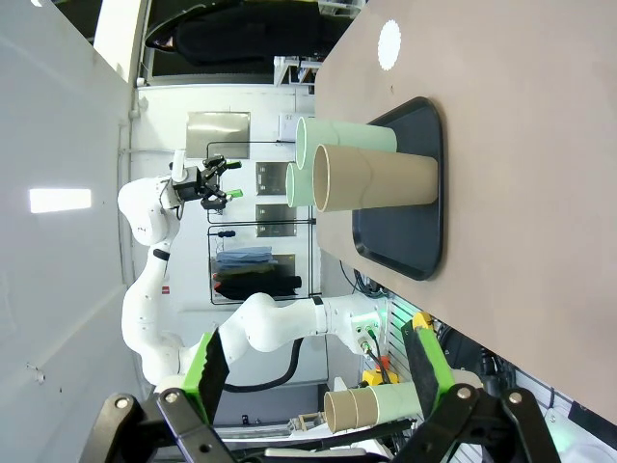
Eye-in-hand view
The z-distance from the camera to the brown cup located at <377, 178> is 0.41 m.
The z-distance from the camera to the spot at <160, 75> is 4.29 m.
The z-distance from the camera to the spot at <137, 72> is 4.07 m.
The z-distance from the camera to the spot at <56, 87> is 2.04 m.
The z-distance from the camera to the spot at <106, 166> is 3.38 m.
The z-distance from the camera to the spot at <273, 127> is 4.57 m.
